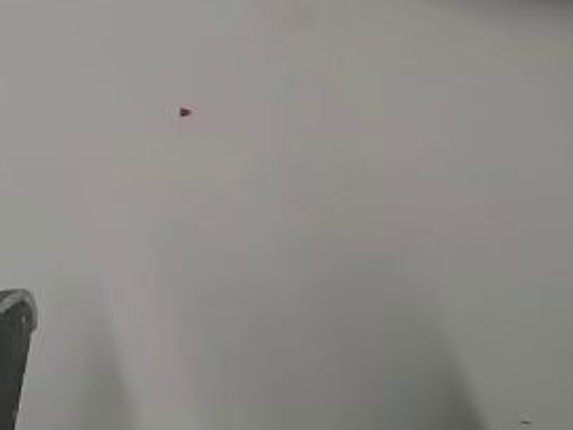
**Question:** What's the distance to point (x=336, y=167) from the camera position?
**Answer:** Point (x=336, y=167) sits about 147 mm away.

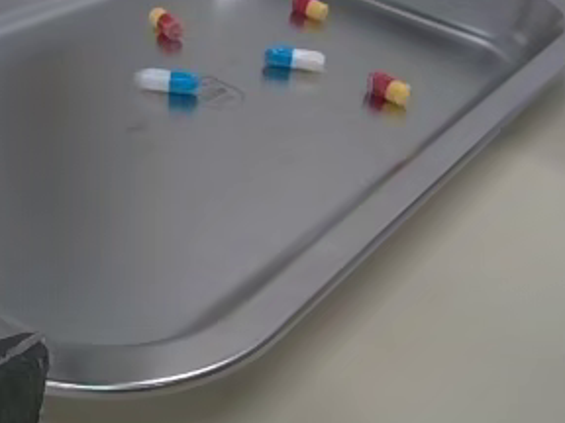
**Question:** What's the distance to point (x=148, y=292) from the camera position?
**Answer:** Point (x=148, y=292) sits about 191 mm away.

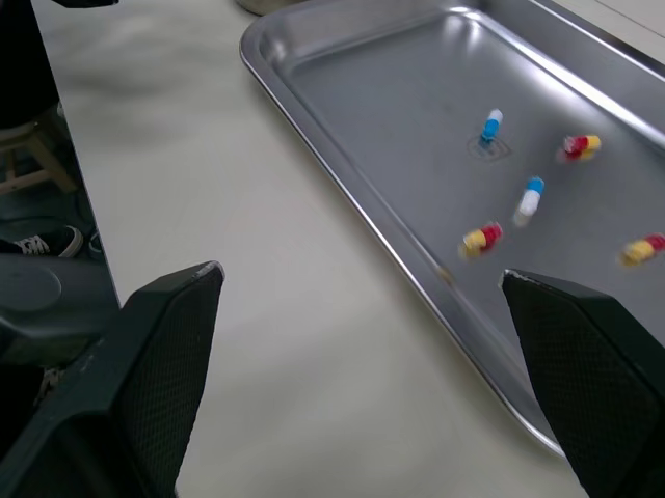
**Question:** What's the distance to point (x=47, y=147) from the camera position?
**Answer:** Point (x=47, y=147) sits about 1084 mm away.

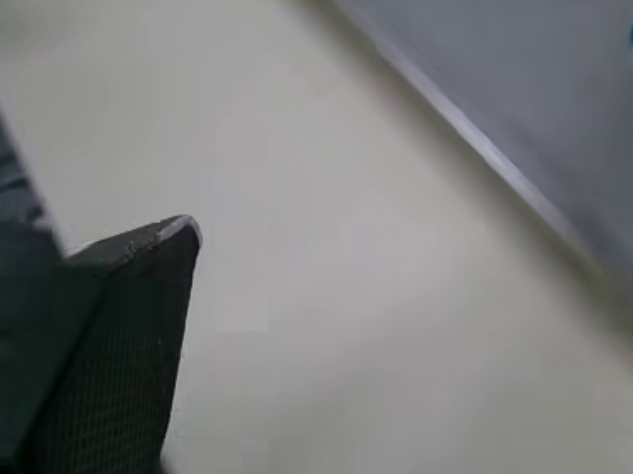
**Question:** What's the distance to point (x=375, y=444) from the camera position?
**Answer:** Point (x=375, y=444) sits about 161 mm away.

